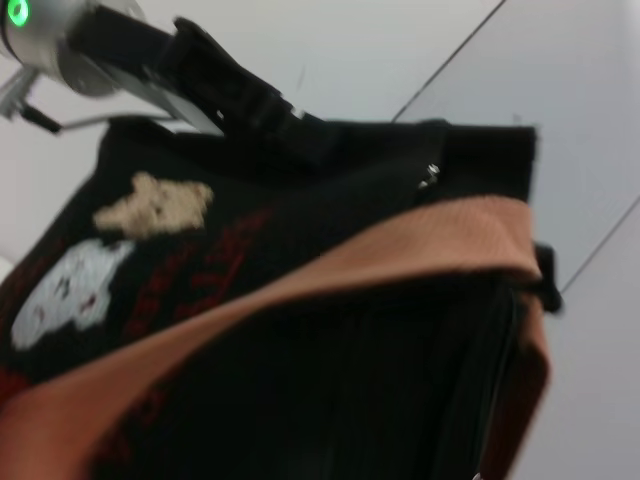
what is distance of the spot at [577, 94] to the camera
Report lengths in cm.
Estimated at 74.0 centimetres.
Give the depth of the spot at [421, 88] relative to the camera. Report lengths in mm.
795 millimetres, roughly.
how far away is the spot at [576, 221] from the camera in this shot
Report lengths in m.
About 0.638 metres from the camera.
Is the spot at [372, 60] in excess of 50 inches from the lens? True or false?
False.
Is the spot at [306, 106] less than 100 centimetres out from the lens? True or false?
True.
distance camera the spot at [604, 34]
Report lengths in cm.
Its depth is about 77.7 centimetres.
